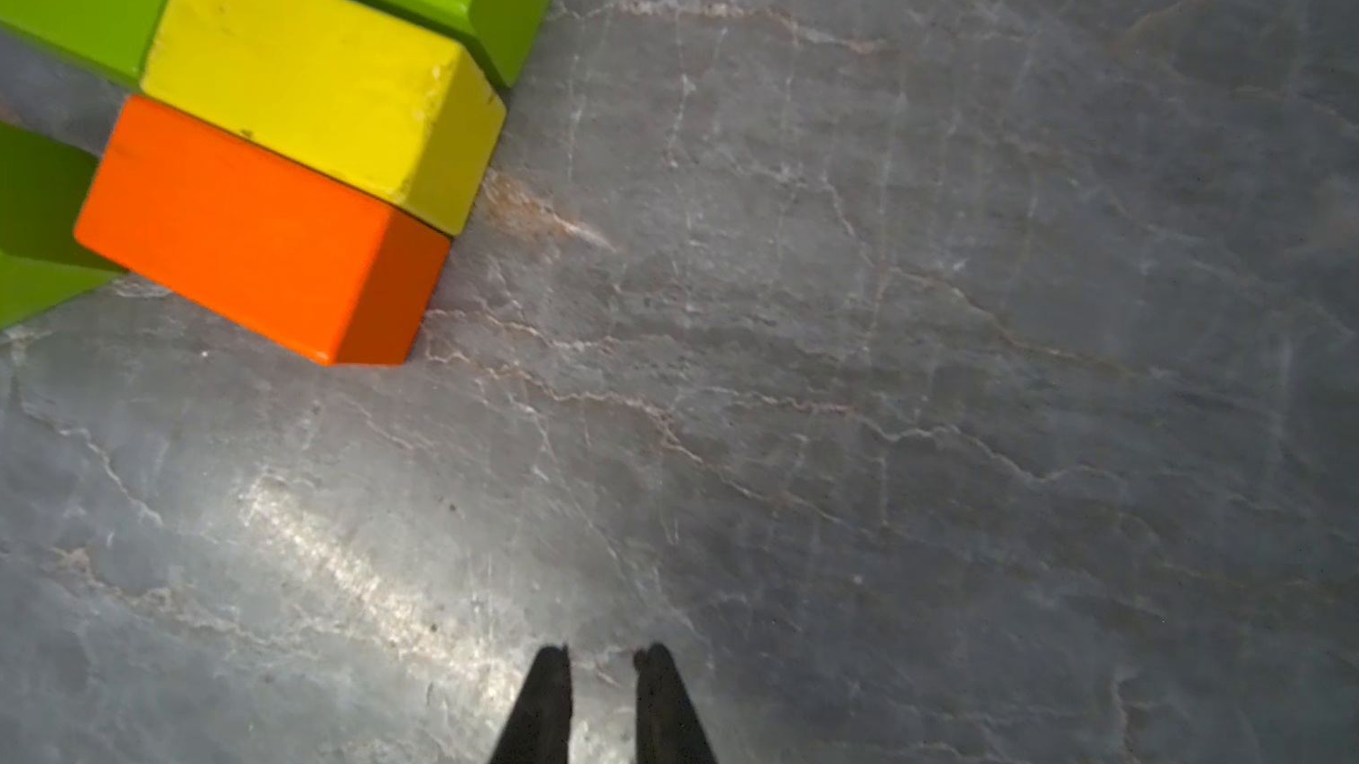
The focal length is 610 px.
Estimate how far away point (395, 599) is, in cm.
13.6
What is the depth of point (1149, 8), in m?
0.123
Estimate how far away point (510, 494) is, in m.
0.133
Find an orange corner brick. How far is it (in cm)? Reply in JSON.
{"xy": [256, 237], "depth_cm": 11.2}
